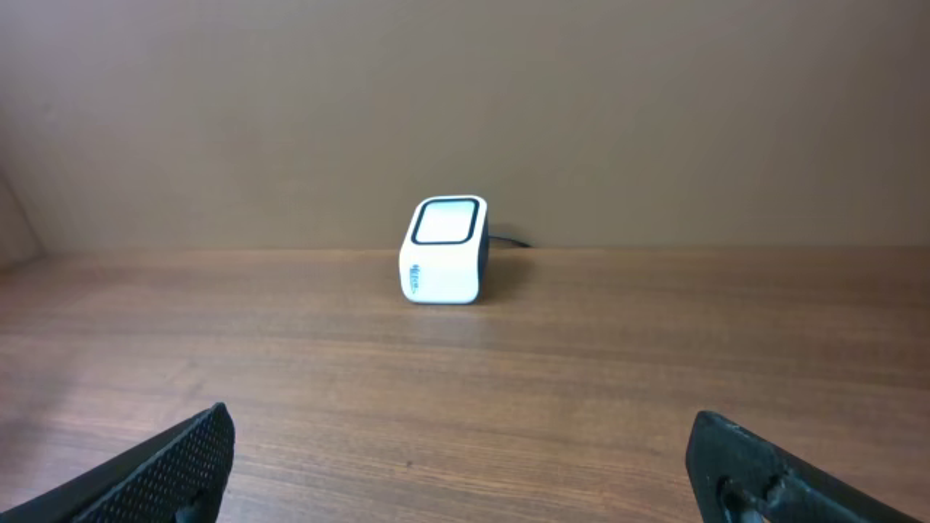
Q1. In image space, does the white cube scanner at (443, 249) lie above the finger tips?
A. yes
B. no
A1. A

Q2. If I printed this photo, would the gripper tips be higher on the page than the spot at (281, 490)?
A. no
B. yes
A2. B

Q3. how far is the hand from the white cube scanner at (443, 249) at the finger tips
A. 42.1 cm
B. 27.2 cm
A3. A

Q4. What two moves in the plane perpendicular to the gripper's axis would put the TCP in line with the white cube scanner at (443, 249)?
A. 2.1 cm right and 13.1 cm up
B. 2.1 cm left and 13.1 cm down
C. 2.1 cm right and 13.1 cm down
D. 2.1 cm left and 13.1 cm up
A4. B

